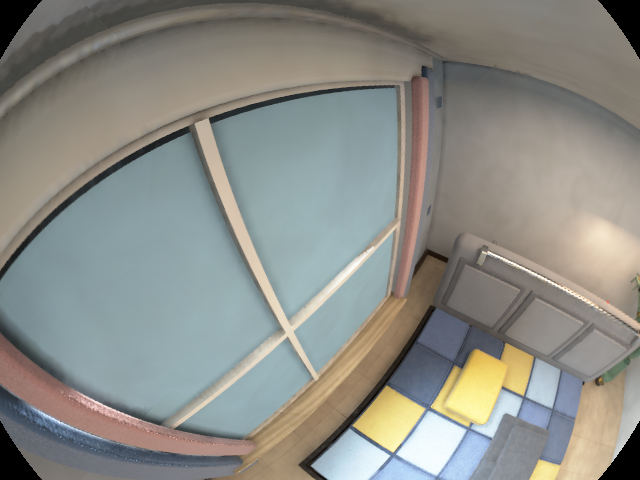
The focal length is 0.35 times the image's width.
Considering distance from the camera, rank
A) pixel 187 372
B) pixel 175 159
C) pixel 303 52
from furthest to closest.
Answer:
pixel 187 372 → pixel 303 52 → pixel 175 159

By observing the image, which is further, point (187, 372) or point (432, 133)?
point (432, 133)

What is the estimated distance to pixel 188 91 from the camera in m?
0.275

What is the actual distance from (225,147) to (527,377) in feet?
9.076

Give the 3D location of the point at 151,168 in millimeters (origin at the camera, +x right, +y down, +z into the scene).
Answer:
(-324, -137, 324)

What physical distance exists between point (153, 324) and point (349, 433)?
66.54 inches

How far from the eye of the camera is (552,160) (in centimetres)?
118.2

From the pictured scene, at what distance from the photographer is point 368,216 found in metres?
1.019

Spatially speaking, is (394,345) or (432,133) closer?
(432,133)

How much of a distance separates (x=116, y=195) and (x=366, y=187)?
0.867 m

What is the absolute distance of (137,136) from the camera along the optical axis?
253 millimetres

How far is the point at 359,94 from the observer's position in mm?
662

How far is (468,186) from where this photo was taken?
6.855ft

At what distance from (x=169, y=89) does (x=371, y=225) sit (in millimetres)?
988

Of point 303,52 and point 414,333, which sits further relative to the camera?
point 414,333

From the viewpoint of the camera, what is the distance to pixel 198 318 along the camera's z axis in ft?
1.723

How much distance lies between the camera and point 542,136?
3.798ft

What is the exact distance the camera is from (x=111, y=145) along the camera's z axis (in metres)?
0.218

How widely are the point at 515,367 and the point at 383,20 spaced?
2.757 meters

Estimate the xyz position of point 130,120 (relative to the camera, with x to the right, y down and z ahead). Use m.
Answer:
(-0.303, -0.191, 0.224)

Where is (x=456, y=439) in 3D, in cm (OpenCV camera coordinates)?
(108.9, 159.2, 100.2)

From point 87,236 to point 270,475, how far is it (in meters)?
2.335

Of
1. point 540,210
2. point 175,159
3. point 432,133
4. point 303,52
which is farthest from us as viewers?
point 540,210
